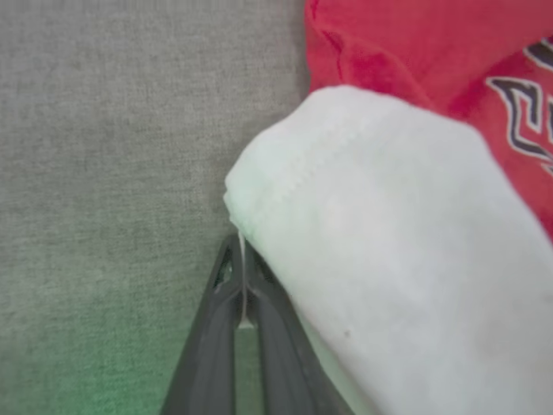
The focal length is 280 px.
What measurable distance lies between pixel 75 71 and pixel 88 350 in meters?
0.101

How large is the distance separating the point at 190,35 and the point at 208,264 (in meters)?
0.093

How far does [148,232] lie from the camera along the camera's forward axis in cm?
9.1

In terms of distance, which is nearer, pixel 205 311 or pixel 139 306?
pixel 205 311

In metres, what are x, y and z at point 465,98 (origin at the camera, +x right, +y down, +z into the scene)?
(0.075, -0.044, 0.118)

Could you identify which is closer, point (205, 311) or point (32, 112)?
point (205, 311)

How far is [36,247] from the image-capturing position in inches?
3.25

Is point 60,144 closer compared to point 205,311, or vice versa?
point 205,311

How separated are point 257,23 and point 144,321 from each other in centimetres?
12.5

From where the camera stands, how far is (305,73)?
11.6 cm

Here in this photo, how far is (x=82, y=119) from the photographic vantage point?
0.094 metres

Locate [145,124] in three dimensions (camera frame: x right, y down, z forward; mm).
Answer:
(-48, -31, 98)

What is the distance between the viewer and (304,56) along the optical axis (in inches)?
4.64

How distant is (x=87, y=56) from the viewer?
0.330 ft

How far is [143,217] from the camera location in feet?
0.299

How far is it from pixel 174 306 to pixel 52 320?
0.039 meters

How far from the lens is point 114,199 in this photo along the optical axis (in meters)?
0.090
